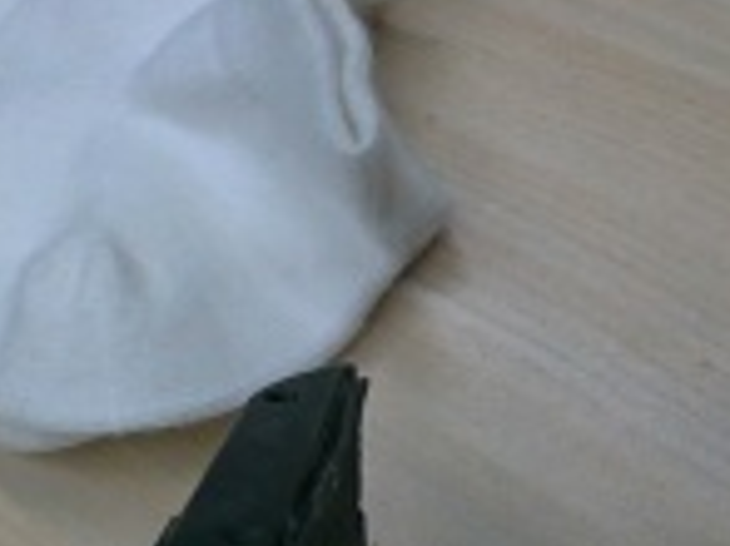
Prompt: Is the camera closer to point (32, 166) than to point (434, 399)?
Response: No.

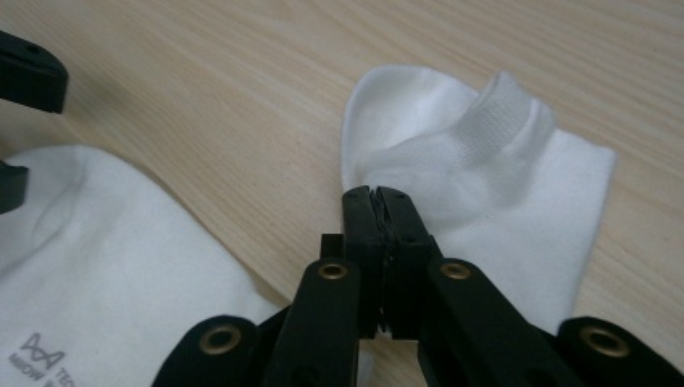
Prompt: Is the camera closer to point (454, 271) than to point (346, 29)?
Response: Yes.

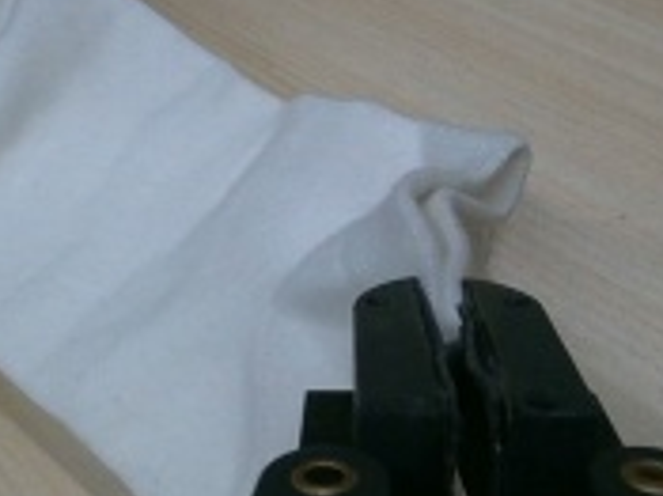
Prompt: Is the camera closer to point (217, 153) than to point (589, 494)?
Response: No.

